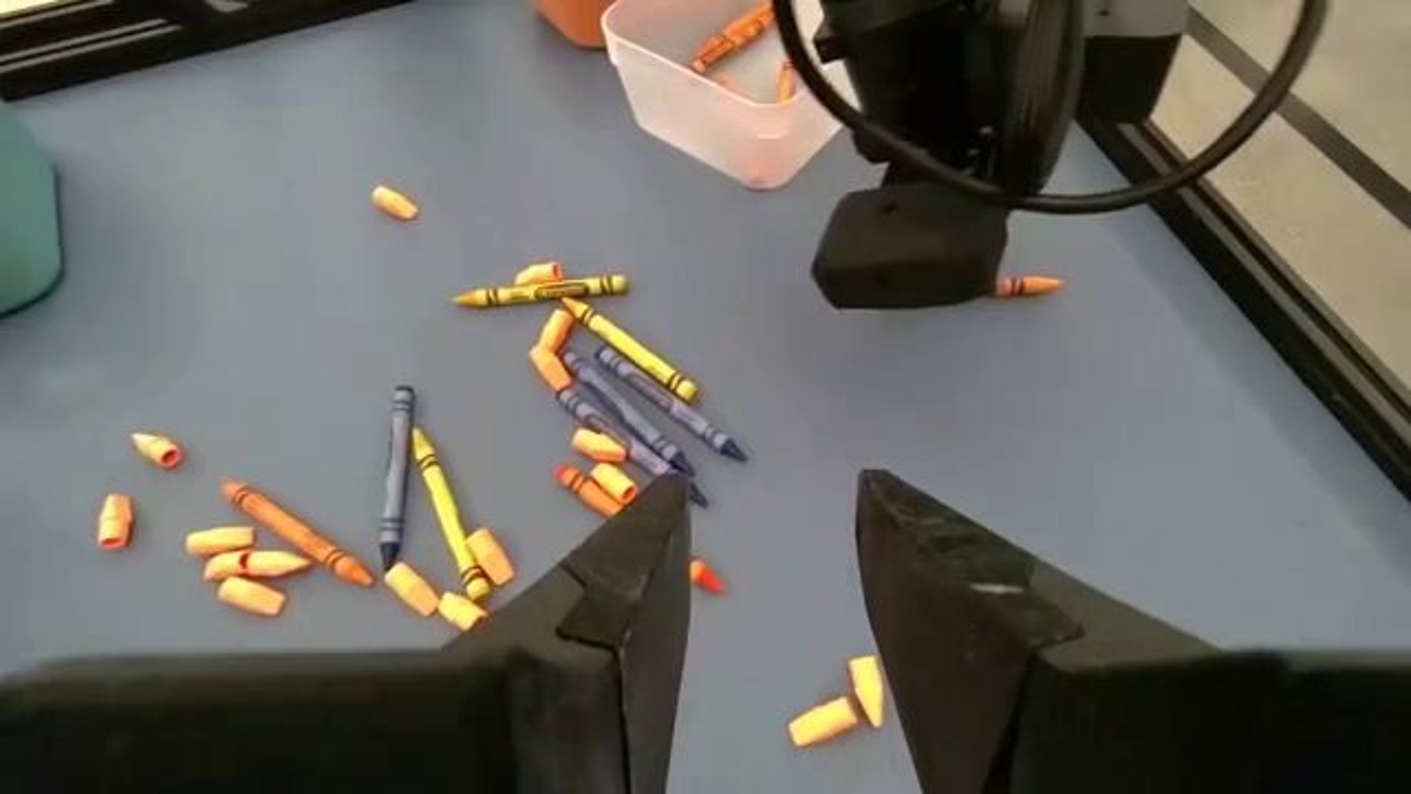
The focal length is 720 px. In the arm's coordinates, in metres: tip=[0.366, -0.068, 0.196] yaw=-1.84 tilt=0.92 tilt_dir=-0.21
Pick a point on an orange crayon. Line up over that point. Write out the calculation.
Orange crayon: at (243, 495)
Spot straight below the gripper: (773, 713)
Gap right in the picture ≈ -0.242 m
Gap up in the picture ≈ 0.093 m
Picture right, in the arm's axes = (cos(yaw), sin(yaw)) = (cos(-1.84), sin(-1.84)) = (-0.266, -0.964)
Picture up, in the arm's axes = (-sin(yaw), cos(yaw)) = (0.964, -0.266)
Move = gap right * picture right + gap up * picture up = -0.242 * (-0.266, -0.964) + 0.093 * (0.964, -0.266) = (0.154, 0.209) m
New position = tip + move = (0.366, -0.068) + (0.154, 0.209) = (0.520, 0.141) m
Distance to move = sqrt(0.154^2 + 0.209^2) = 0.260 m
Lined up already (within 0.02 m)? 0.260 >= 0.02, so no
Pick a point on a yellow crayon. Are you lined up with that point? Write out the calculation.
Yellow crayon: at (669, 376)
Spot straight below the gripper: (773, 713)
Gap right in the picture ≈ -0.043 m
Gap up in the picture ≈ 0.149 m
Picture right, in the arm's axes = (cos(yaw), sin(yaw)) = (cos(-1.84), sin(-1.84)) = (-0.266, -0.964)
Picture up, in the arm's axes = (-sin(yaw), cos(yaw)) = (0.964, -0.266)
Move = gap right * picture right + gap up * picture up = -0.043 * (-0.266, -0.964) + 0.149 * (0.964, -0.266) = (0.155, 0.002) m
New position = tip + move = (0.366, -0.068) + (0.155, 0.002) = (0.521, -0.066) m
Distance to move = sqrt(0.155^2 + 0.002^2) = 0.155 m
Lined up (within 0.02 m)? 0.155 >= 0.02, so no
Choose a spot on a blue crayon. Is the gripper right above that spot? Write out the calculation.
Blue crayon: at (609, 356)
Spot straight below the gripper: (773, 713)
Gap right in the picture ≈ -0.074 m
Gap up in the picture ≈ 0.162 m
Picture right, in the arm's axes = (cos(yaw), sin(yaw)) = (cos(-1.84), sin(-1.84)) = (-0.266, -0.964)
Picture up, in the arm's axes = (-sin(yaw), cos(yaw)) = (0.964, -0.266)
Move = gap right * picture right + gap up * picture up = -0.074 * (-0.266, -0.964) + 0.162 * (0.964, -0.266) = (0.176, 0.028) m
New position = tip + move = (0.366, -0.068) + (0.176, 0.028) = (0.542, -0.040) m
Distance to move = sqrt(0.176^2 + 0.028^2) = 0.178 m
Lined up (within 0.02 m)? 0.178 >= 0.02, so no
